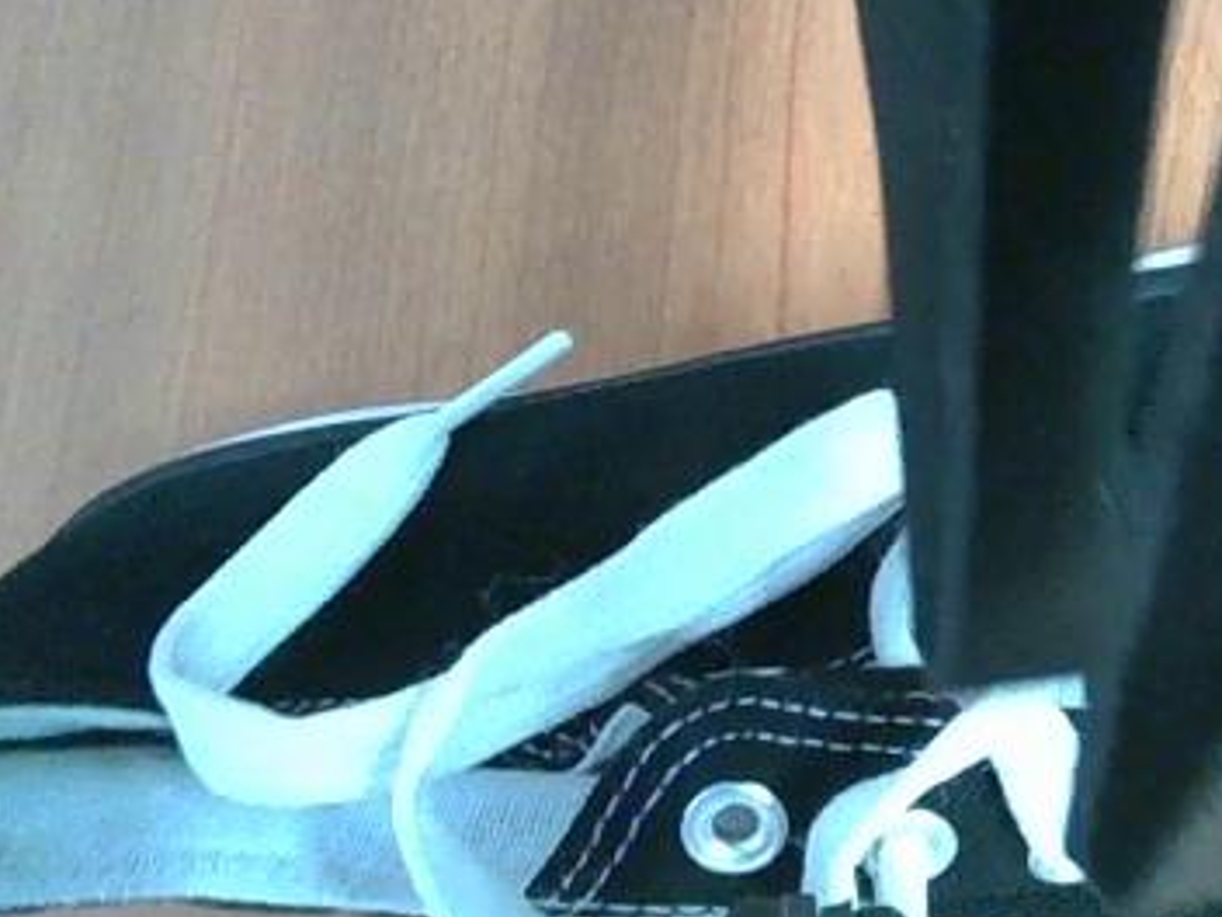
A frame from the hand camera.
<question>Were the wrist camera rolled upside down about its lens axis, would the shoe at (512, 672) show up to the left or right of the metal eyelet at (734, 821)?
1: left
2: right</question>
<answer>2</answer>
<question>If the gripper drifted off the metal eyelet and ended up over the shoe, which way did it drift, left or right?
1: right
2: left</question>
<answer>2</answer>
